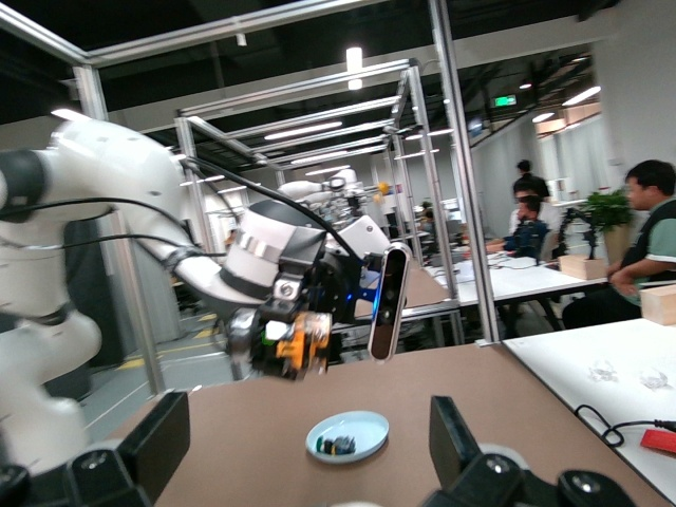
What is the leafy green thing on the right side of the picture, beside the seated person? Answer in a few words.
A potted plant

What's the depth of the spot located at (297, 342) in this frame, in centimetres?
31.9 cm

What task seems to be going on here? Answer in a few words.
Robot arms handling small items on a table

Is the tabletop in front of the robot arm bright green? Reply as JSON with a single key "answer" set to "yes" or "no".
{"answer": "no"}

